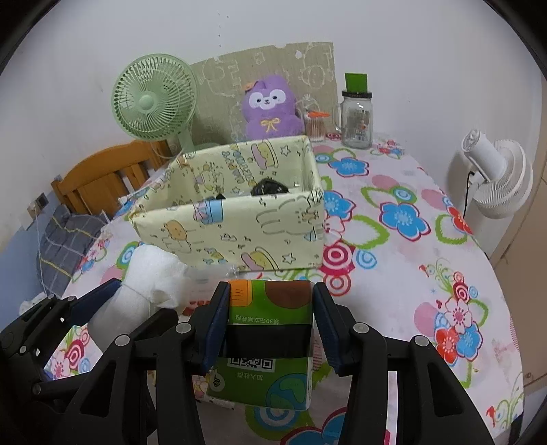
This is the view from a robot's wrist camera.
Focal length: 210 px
Query: Tell me the distance from the camera to the point at (441, 262). Answer in millimetres. No need to be exact. Digits only.
Result: 193
Query: Report the depth value at the point at (305, 295). Answer in millimetres. No need to be exact. Digits only.
Result: 109
Query: Given 900 millimeters, is the point at (407, 129) nearer the camera than that? (Y/N)
Result: Y
Query: What's the camera depth reading for the point at (337, 61), in millimetres? No need to be exact. Digits only.
Result: 401
Query: How far away from the viewer does the point at (319, 124) sit, in millimetres? No need to be exact. Digits only.
Result: 475
Query: I want to know how far the point at (91, 232) is from the camera. Answer in millimetres. No need to be exact. Digits only.
Result: 705
Query: How far is it from the point at (305, 295) over to the point at (128, 340), in millimetres? No need to be exact. Digits only.
Result: 90
Query: So is the point at (128, 340) further from the camera than 30 millimeters, would you say? (Y/N)
Result: Y
